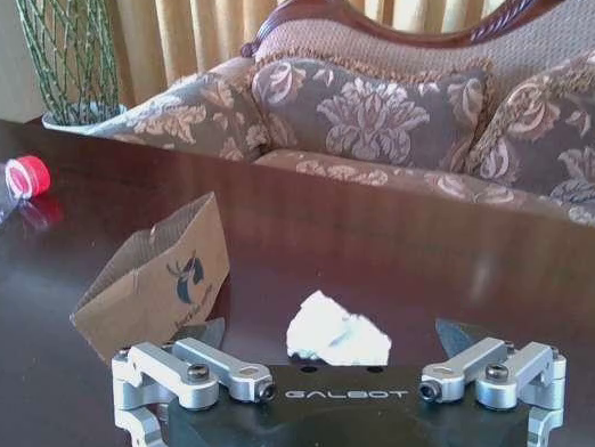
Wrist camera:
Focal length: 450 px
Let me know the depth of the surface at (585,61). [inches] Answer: That's 42.3 in.
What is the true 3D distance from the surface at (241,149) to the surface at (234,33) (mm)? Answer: 1142 mm
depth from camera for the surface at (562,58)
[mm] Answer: 1199 mm.
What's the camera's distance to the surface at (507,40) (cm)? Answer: Roughly 128.8 cm from the viewpoint.
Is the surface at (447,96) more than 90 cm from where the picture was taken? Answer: Yes.
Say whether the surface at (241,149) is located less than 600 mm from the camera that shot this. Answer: No.
